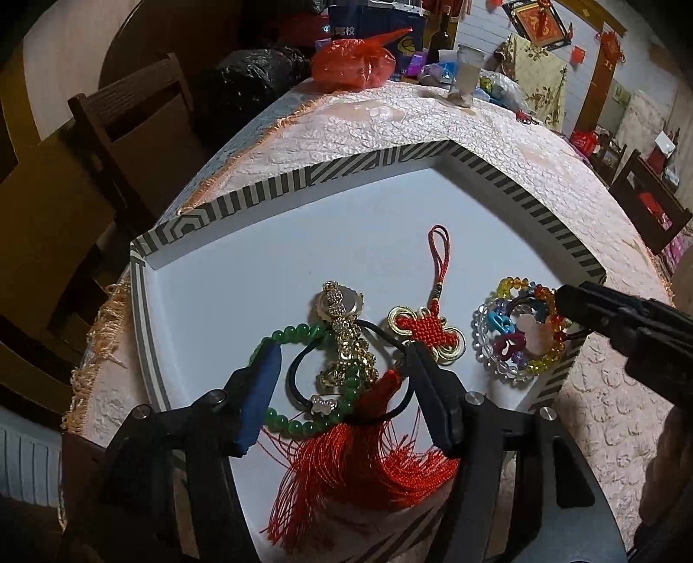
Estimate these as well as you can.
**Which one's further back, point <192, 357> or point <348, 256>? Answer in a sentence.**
That's point <348, 256>.

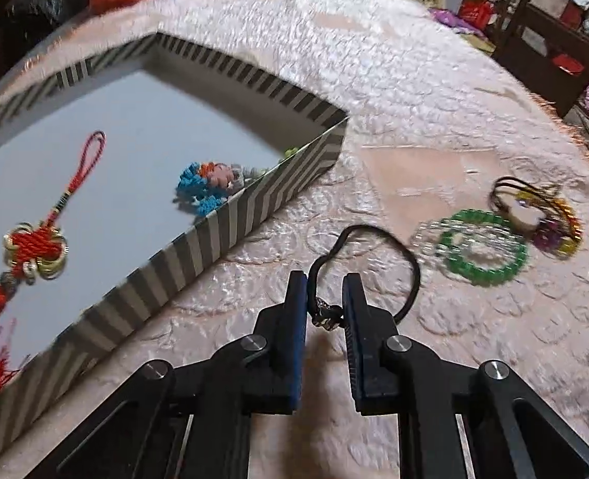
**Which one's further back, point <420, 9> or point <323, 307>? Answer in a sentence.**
That's point <420, 9>.

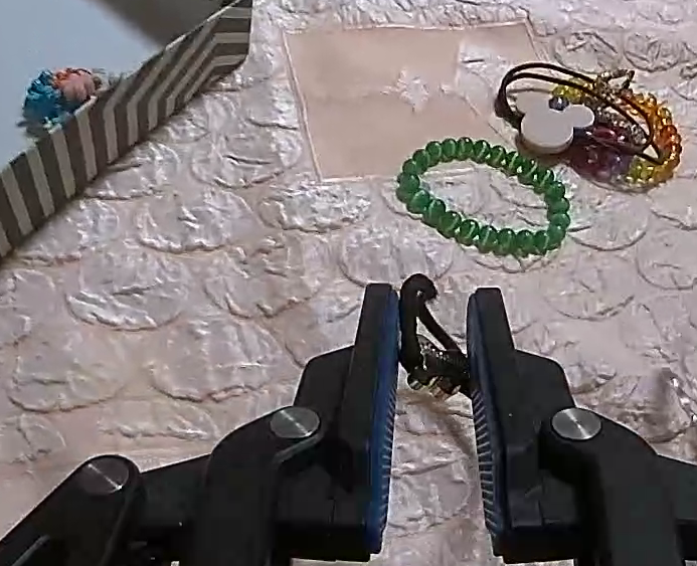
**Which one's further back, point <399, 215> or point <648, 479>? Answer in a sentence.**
That's point <399, 215>.

